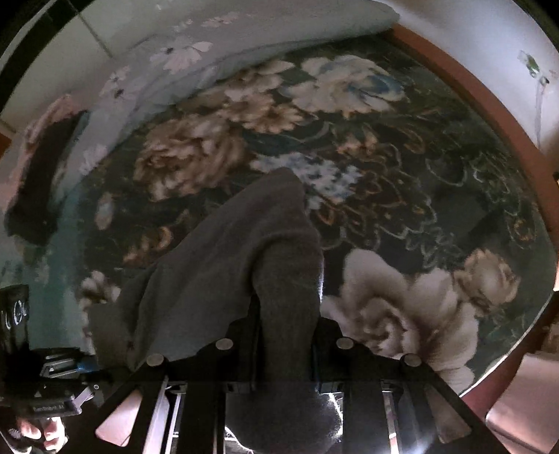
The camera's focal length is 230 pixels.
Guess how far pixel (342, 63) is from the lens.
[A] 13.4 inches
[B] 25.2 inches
A
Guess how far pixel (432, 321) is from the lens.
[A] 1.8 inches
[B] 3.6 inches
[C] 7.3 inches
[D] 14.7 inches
C
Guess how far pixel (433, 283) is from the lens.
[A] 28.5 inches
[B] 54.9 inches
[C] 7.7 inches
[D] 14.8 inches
C
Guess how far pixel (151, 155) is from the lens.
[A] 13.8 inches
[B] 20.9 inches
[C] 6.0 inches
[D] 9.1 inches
A
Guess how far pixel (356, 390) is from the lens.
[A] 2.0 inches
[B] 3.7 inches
A
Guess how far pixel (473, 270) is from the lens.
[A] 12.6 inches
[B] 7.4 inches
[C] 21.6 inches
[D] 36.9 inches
B
